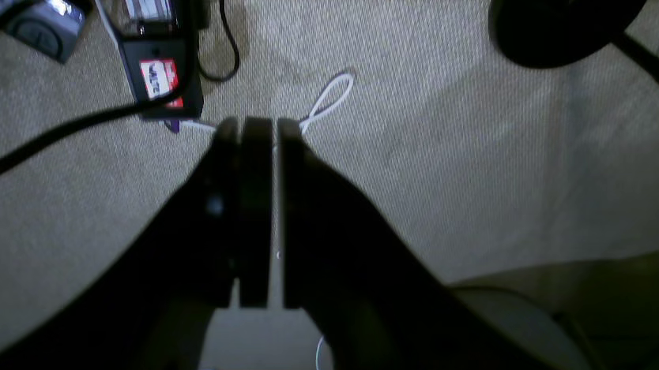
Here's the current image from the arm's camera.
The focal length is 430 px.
Is it the spot at pixel x=359, y=93 or the spot at pixel x=528, y=192 that's closer to the camera?
A. the spot at pixel x=359, y=93 B. the spot at pixel x=528, y=192
=> A. the spot at pixel x=359, y=93
Compare the depth of the spot at pixel x=270, y=23 and the spot at pixel x=415, y=118. Which is farther?
A. the spot at pixel x=415, y=118 B. the spot at pixel x=270, y=23
=> A. the spot at pixel x=415, y=118
Does the camera see the spot at pixel x=107, y=111 from a shorter distance than the spot at pixel x=103, y=238?
A. No B. Yes
=> B. Yes
Quick one: depth of the spot at pixel x=629, y=203?
A. 0.716 m B. 0.497 m C. 1.031 m
=> C. 1.031 m
Please give distance of the spot at pixel x=415, y=118 from the spot at pixel x=528, y=192.
A. 0.235 m B. 0.475 m C. 0.334 m
=> C. 0.334 m
